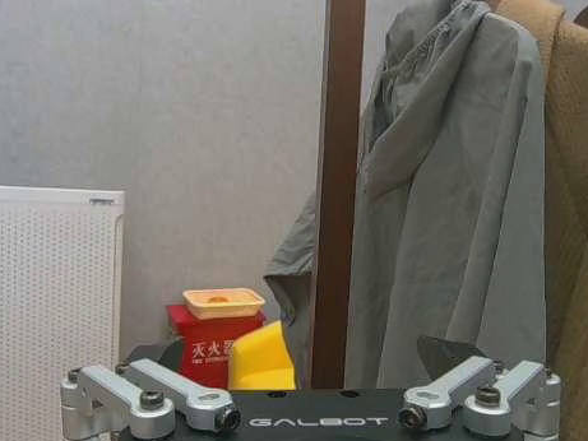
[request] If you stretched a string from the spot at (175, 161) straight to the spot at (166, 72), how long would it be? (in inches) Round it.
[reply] 13
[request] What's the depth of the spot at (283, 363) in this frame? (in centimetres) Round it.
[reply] 182
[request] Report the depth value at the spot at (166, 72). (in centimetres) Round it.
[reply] 185
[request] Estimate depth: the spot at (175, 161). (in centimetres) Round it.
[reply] 191
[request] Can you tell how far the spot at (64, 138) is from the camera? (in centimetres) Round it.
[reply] 173
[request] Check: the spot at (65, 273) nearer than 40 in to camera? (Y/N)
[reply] N
